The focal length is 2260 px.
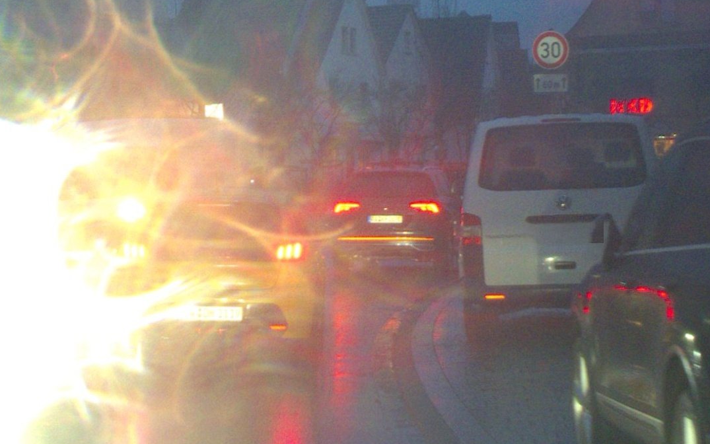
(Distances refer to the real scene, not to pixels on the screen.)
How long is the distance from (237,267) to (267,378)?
891mm

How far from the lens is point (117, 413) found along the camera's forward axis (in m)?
17.4

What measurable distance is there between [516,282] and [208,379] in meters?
3.30

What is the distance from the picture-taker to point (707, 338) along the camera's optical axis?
7.57 m

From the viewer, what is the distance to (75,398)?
17.4 meters

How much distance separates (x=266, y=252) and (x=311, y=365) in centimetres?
93

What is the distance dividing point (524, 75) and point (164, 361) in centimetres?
1895

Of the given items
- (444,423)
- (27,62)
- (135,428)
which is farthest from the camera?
(27,62)

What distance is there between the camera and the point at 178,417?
17.5 m

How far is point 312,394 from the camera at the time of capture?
17.6 meters

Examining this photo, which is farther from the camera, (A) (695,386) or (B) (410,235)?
(B) (410,235)

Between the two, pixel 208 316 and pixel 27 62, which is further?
pixel 27 62

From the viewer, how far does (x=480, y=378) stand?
1666cm

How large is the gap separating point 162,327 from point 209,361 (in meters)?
0.45

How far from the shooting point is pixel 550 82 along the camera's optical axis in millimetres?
35614

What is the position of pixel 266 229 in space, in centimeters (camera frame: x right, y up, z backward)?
(-69, -6, -1760)

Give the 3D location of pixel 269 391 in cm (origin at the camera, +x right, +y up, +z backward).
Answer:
(-66, -130, -1748)

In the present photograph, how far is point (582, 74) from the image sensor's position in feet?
117

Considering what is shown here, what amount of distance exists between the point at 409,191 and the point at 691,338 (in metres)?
26.2

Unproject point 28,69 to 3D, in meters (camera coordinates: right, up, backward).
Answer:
(-11.26, 5.21, -77.48)

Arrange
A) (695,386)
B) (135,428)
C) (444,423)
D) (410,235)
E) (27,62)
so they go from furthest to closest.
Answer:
(27,62)
(410,235)
(135,428)
(444,423)
(695,386)

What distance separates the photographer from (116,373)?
57.9 feet

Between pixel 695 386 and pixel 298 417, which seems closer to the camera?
pixel 695 386
